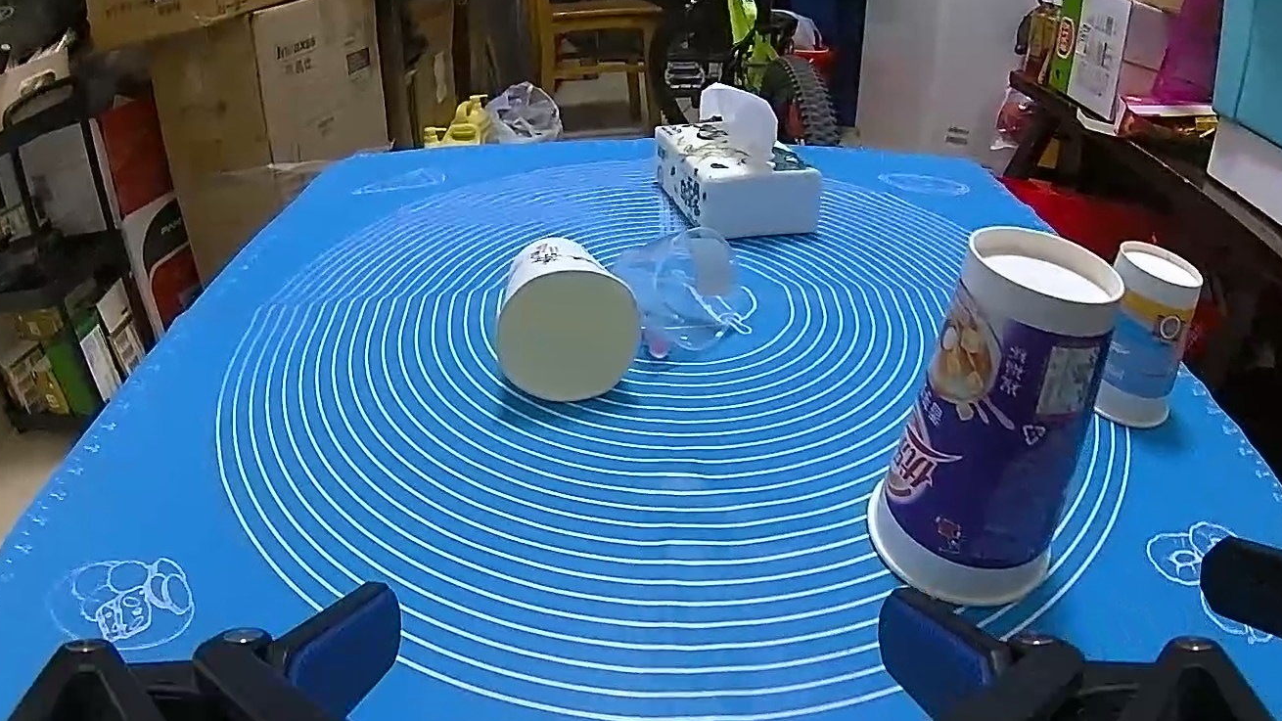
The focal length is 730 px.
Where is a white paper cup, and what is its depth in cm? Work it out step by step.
Location: (570, 327)
Opposite edges: (501, 305), (639, 340)
Size in the image = sqrt((639 - 501)**2 + (340 - 305)**2) = 142 px
True size ~ 6.6 cm
Distance = focal length * true size / size in the image = 730 * 6.6 / 142 = 33.9 cm
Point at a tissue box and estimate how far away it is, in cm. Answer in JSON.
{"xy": [705, 177], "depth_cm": 47.8}
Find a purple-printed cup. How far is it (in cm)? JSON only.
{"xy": [966, 509], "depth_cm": 23.4}
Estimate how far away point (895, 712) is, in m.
0.218
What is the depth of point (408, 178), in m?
0.625
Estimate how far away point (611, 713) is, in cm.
22.1
